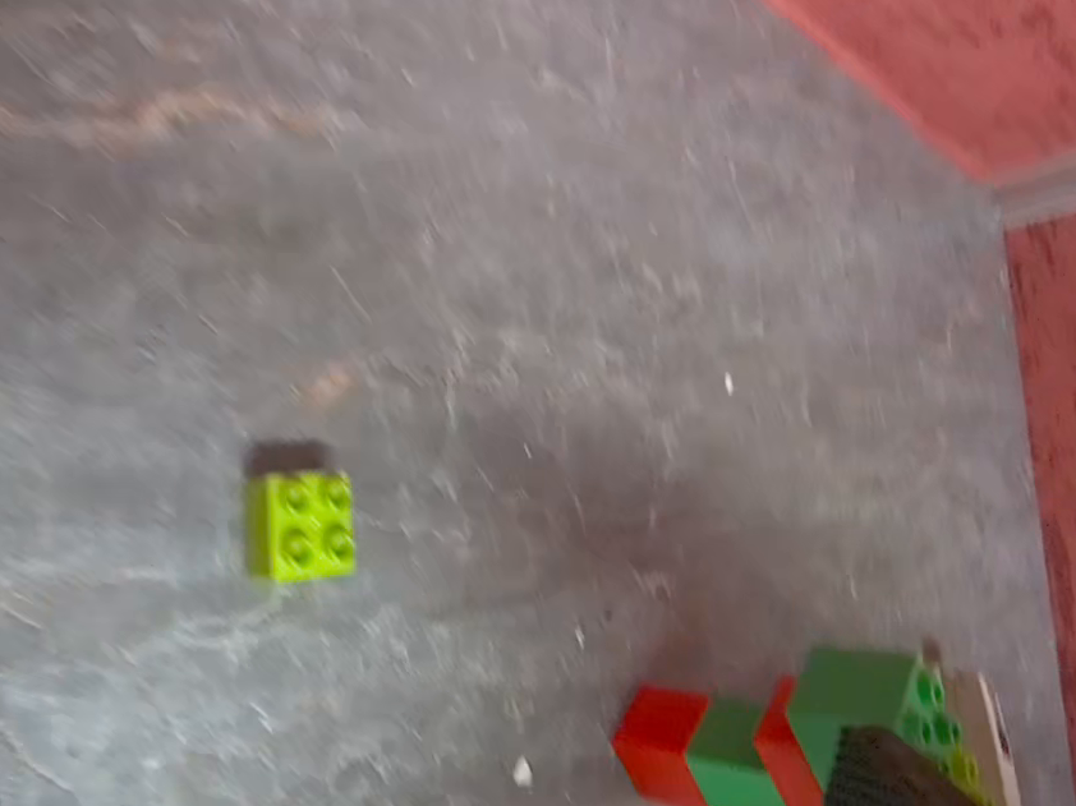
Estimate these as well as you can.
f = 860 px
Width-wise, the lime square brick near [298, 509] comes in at 4 cm.
